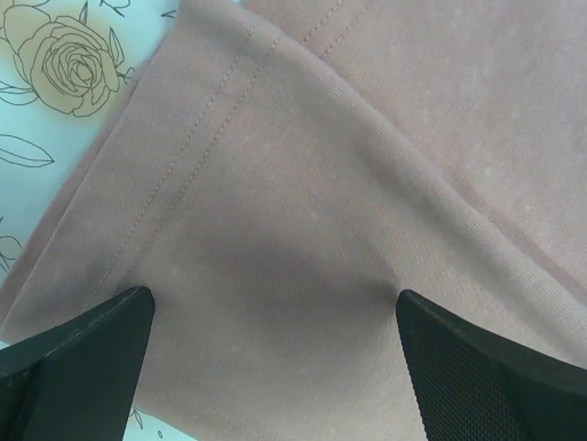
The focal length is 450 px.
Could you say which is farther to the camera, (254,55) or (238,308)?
(238,308)

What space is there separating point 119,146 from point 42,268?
4.9cm

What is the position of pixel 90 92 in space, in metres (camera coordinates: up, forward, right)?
(0.037, 0.131, -0.059)

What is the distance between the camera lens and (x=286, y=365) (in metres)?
0.16

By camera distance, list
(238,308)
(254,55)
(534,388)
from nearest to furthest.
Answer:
1. (534,388)
2. (254,55)
3. (238,308)

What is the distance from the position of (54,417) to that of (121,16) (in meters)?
0.10

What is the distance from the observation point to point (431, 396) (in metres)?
0.11

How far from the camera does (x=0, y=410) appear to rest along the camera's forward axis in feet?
0.22

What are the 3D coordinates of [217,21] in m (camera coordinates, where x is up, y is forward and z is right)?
(0.056, 0.129, -0.021)

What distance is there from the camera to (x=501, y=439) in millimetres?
79

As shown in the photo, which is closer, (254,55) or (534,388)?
(534,388)

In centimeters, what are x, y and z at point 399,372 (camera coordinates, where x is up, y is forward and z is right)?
(-5.7, 16.6, 4.0)

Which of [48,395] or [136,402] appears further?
[136,402]

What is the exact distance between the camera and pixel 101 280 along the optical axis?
0.481 feet

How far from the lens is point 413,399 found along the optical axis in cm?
17.0

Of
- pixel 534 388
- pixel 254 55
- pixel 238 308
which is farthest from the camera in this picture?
pixel 238 308

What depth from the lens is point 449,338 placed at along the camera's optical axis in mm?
104

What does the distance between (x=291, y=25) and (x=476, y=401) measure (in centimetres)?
10.7

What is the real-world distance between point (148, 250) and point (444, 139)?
100 mm

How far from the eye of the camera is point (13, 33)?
0.12 meters

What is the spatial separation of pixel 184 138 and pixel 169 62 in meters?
0.02

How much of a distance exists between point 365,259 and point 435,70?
0.203ft

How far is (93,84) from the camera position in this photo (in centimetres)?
13.0
